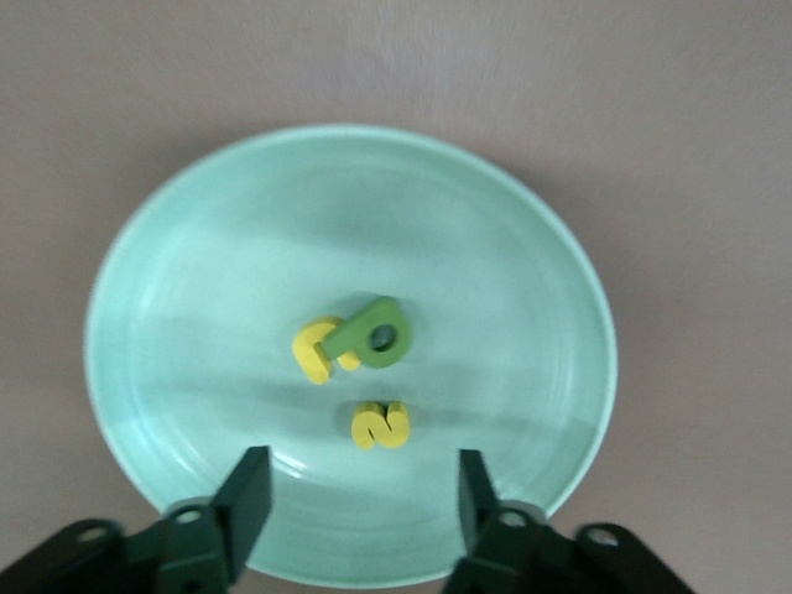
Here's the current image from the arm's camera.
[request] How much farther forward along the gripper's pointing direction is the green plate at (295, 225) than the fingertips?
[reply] around 2.7 centimeters
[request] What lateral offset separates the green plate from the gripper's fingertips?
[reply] 2.8 centimeters left
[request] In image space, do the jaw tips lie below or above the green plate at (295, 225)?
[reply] below
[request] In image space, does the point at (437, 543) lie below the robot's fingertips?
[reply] yes
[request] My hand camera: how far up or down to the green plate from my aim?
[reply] 8.5 centimeters up
